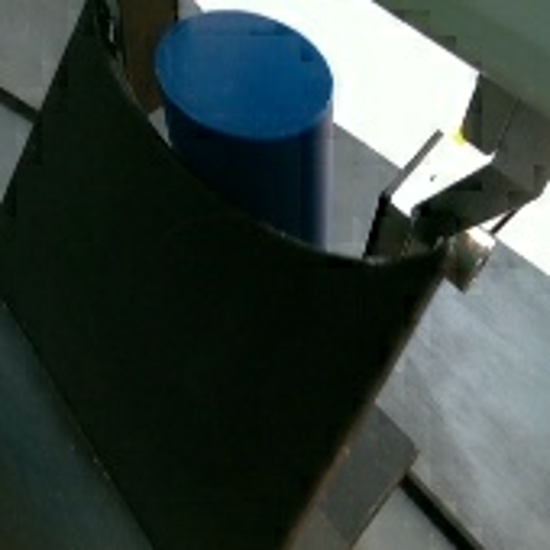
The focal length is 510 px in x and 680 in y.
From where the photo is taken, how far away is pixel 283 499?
0.10m

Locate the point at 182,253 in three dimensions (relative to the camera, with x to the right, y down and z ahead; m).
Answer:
(-0.022, -0.004, 0.119)

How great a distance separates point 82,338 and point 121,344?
0.01 metres

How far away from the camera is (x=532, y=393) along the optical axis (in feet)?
1.15

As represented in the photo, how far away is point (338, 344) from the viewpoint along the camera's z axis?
3.98 inches

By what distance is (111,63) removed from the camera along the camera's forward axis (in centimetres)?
14.0

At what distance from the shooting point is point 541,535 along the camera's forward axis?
0.969 ft

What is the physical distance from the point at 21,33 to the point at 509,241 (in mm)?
464

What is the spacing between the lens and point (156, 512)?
0.11 m

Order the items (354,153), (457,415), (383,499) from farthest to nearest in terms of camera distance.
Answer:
(354,153), (457,415), (383,499)

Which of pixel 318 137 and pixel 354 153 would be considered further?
pixel 354 153

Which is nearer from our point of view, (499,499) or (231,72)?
(231,72)

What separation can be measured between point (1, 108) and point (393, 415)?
30.8 centimetres

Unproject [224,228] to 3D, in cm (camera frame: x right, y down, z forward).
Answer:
(-1.2, -0.8, 11.5)

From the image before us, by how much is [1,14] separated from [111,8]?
0.27 meters

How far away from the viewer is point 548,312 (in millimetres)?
395

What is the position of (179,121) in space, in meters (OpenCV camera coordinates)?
(-0.023, -0.028, 0.121)

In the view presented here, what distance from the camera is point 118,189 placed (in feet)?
0.43

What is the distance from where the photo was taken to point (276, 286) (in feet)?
0.35

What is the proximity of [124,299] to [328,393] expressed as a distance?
56mm

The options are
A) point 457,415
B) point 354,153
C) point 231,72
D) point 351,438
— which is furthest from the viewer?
point 354,153

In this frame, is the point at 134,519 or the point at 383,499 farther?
the point at 383,499
